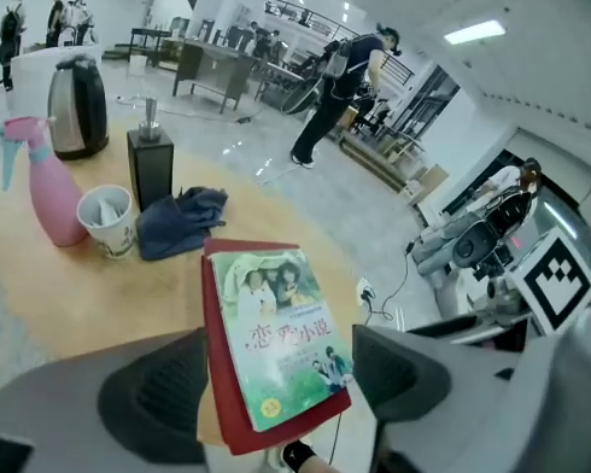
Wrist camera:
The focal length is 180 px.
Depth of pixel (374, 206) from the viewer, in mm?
2333
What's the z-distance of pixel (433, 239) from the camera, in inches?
71.9
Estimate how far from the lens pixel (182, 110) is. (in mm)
1602
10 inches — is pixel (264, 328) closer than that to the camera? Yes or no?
yes
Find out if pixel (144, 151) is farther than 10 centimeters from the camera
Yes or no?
yes
